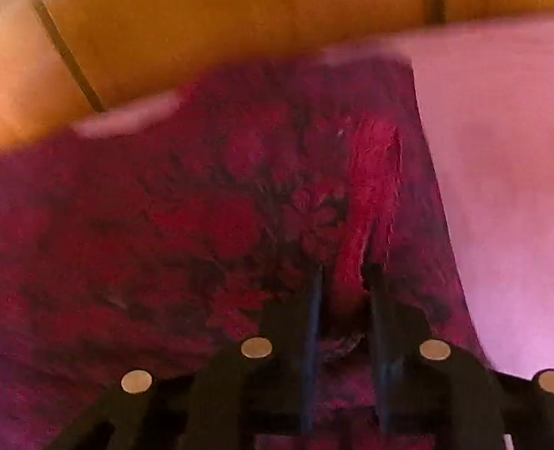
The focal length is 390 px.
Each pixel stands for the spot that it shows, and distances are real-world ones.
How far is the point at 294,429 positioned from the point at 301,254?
7.1 cm

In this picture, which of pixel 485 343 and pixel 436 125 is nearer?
pixel 485 343

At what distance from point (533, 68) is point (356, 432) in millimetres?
284

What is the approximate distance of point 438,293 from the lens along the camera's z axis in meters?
0.134

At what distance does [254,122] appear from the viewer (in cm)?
18.5

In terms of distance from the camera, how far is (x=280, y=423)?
0.072 metres

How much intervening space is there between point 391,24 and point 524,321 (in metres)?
0.331

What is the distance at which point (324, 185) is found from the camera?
0.145 metres

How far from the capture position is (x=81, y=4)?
1.056 ft

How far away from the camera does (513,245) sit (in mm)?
163

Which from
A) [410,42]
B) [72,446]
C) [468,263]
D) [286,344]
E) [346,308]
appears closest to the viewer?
[72,446]

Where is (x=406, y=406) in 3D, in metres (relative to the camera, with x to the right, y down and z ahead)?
(0.024, 0.037, 0.069)

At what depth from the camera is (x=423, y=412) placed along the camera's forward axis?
67mm

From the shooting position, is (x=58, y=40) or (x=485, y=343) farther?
(x=58, y=40)

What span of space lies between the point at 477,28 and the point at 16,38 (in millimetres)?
499

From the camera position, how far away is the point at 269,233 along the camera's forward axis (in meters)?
0.146

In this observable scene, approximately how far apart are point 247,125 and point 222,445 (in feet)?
0.508

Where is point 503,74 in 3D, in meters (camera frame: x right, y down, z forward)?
(0.171, -0.112, 0.245)

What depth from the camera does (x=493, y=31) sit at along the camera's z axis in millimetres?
290

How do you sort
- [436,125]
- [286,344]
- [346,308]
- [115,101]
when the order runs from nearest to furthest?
1. [286,344]
2. [346,308]
3. [436,125]
4. [115,101]

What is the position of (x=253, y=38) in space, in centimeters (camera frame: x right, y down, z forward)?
(-2.8, -18.8, 37.0)

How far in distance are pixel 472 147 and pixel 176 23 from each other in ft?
1.005

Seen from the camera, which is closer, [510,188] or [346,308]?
[346,308]
